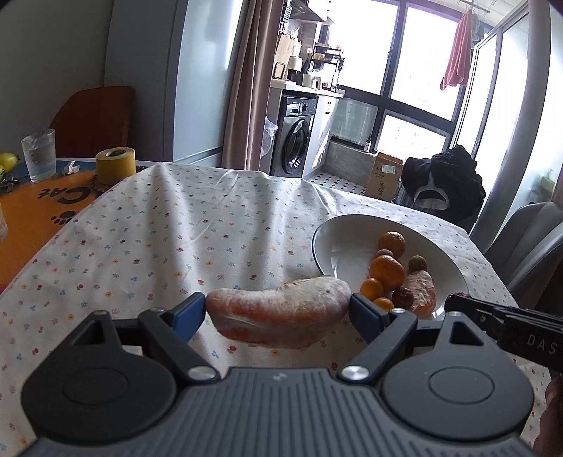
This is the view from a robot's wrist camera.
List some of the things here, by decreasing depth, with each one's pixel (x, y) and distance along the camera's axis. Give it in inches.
1. cardboard box: [383, 181]; 89.9 in
2. black washing machine: [296, 117]; 66.4 in
3. brown curtain: [245, 123]; 44.7 in
4. brown chair: [92, 121]; 30.7 in
5. yellow tape roll: [113, 165]; 15.1 in
6. white bowl: [344, 246]; 12.7 in
7. orange fruit: [393, 241]; 12.6 in
8. orange fruit: [390, 273]; 10.3 in
9. orange fruit: [372, 289]; 10.0 in
10. dark red fruit: [402, 297]; 9.8 in
11. orange fruit: [384, 303]; 9.2 in

